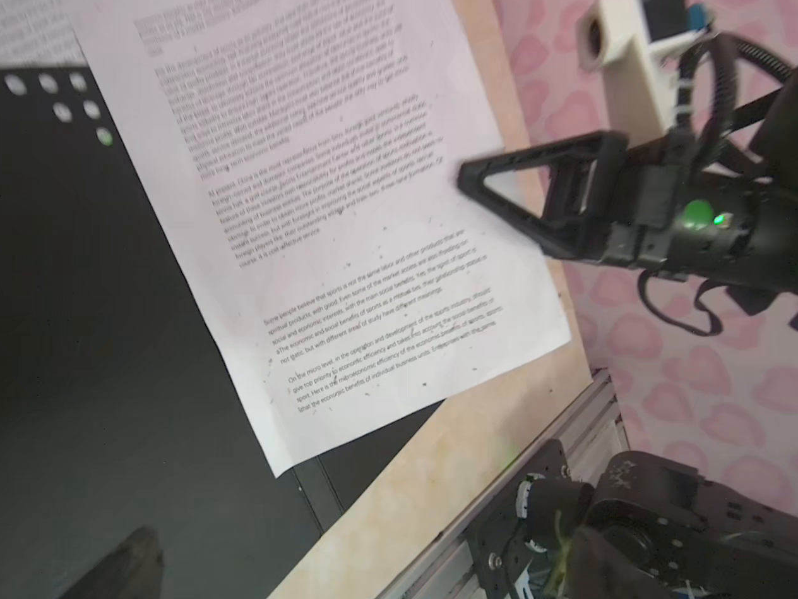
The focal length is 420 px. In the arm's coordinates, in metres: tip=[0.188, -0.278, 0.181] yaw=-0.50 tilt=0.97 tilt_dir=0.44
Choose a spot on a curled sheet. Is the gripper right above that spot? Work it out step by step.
Curled sheet: pixel (281, 59)
Going straight down, the gripper lands at: (136, 486)
Error right in the image ≈ 0.036 m
Error up in the image ≈ 0.230 m
Image right, in the arm's axes = (cos(yaw), sin(yaw)) = (cos(-0.50), sin(-0.50)) = (0.878, -0.479)
Image up, in the arm's axes = (-sin(yaw), cos(yaw)) = (0.479, 0.878)
Move = error right · image right + error up · image up = 0.036 · (0.878, -0.479) + 0.230 · (0.479, 0.878) = (0.142, 0.185) m
Goal = tip + move = (0.188, -0.278) + (0.142, 0.185) = (0.330, -0.093) m
Distance to move = √(0.142² + 0.185²) = 0.233 m
Lined up (within 0.02 m)? 0.233 ≥ 0.02, so no
